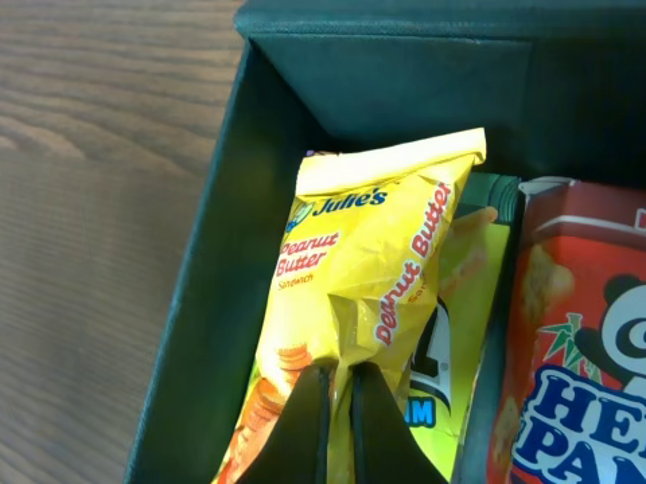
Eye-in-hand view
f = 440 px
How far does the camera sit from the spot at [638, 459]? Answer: Roughly 10.1 centimeters.
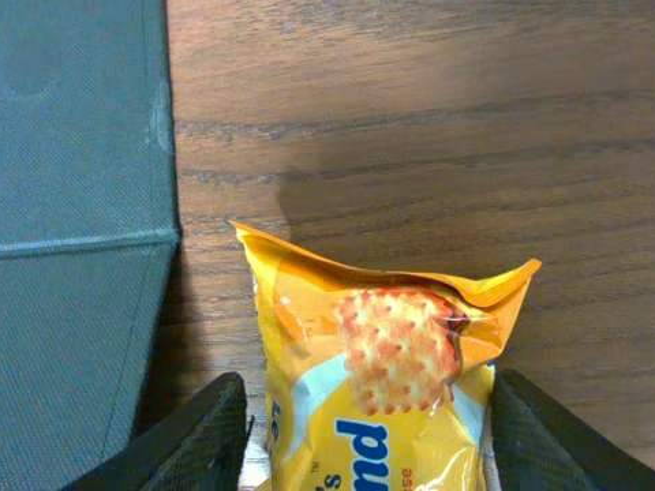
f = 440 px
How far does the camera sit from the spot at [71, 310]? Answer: Roughly 11.6 centimeters.
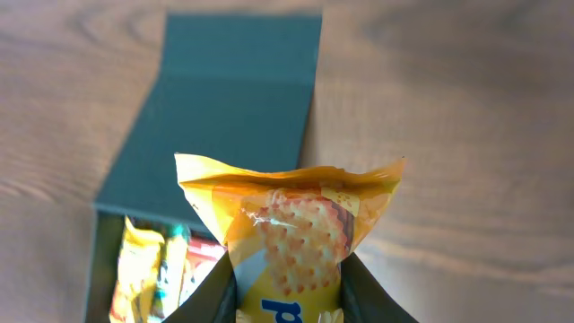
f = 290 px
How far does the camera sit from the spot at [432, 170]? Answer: Roughly 30.0 centimeters.
